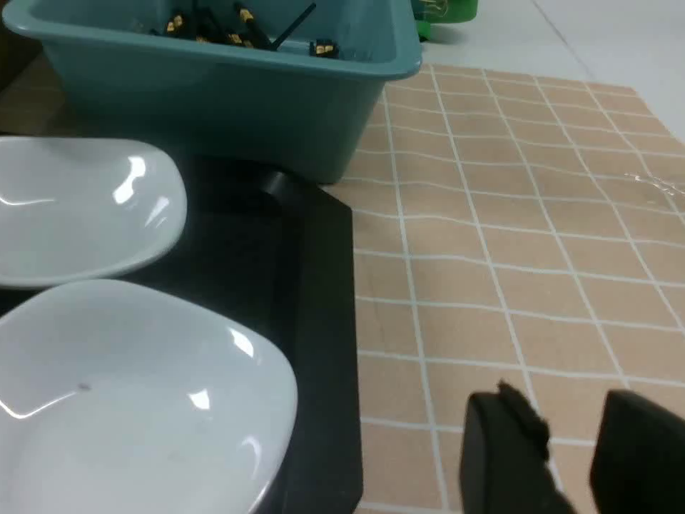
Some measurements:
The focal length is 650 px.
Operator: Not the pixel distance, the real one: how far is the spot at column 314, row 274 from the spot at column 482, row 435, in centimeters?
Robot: It comes to 23.4 centimeters.
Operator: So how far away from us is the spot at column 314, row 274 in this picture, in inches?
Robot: Around 12.8 inches.
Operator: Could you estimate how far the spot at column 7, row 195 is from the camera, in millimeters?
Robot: Estimated at 369 millimeters.
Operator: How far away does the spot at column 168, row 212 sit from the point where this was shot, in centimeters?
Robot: Somewhere near 36.9 centimeters.
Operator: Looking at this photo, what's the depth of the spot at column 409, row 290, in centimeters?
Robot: Roughly 39.1 centimeters from the viewpoint.
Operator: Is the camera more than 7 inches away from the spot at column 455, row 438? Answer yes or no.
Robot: Yes.
